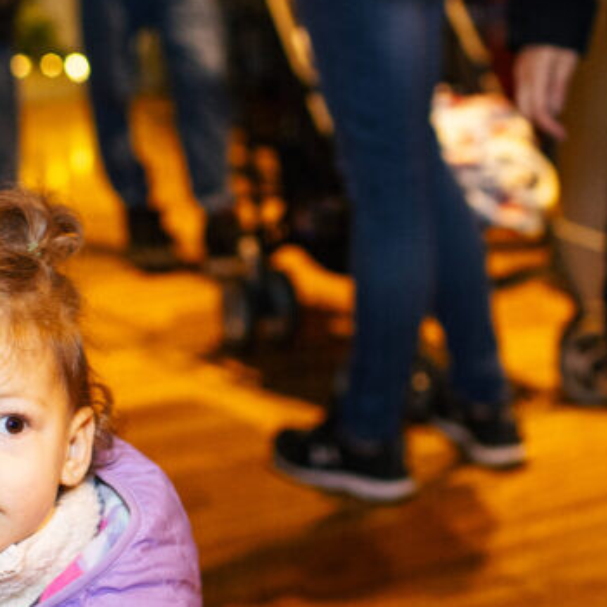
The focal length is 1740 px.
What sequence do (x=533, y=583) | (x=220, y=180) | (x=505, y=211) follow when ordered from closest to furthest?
(x=533, y=583) → (x=505, y=211) → (x=220, y=180)

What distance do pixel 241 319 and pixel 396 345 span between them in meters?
0.80

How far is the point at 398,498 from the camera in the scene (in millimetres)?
2736

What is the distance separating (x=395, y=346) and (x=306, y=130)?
0.69m

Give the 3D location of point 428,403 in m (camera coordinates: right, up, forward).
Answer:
(0.22, -0.18, 3.02)

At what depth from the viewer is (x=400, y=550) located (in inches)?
100

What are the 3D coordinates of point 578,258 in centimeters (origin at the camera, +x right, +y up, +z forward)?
(56, 9, 355)

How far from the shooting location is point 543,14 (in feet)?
6.31

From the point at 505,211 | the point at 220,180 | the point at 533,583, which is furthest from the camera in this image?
the point at 220,180

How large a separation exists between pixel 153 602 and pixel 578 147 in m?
2.72

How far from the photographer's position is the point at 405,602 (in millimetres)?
2383

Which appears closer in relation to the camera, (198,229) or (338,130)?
(338,130)

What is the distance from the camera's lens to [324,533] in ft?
8.56

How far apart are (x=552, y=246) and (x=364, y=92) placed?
2.59ft

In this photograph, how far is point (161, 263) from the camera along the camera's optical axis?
405cm

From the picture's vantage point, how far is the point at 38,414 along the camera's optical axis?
1.12 meters

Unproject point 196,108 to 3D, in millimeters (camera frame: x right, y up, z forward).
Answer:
(-254, 461, 4145)

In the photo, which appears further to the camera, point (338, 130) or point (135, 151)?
point (135, 151)

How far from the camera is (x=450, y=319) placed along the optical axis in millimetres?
2842

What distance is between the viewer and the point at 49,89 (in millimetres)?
6588

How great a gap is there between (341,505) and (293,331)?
0.80m

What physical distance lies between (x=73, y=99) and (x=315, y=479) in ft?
13.0
